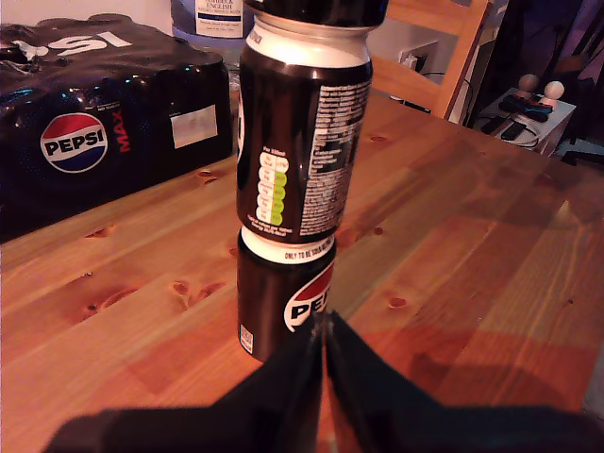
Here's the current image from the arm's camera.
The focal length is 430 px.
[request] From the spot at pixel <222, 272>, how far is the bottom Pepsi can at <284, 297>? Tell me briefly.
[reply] That's roughly 14 centimeters.
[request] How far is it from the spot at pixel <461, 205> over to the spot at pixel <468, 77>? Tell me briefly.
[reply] About 77 centimeters, straight-line.
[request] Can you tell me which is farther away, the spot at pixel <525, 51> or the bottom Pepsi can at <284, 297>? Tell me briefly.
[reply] The spot at pixel <525, 51> is further away.
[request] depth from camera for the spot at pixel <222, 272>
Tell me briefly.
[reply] About 39 centimeters.
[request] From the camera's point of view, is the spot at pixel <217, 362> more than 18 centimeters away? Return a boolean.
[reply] true
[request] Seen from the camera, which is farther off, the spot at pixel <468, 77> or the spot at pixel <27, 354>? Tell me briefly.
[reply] The spot at pixel <468, 77> is further.
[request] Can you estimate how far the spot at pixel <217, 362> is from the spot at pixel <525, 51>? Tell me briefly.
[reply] approx 301 centimeters
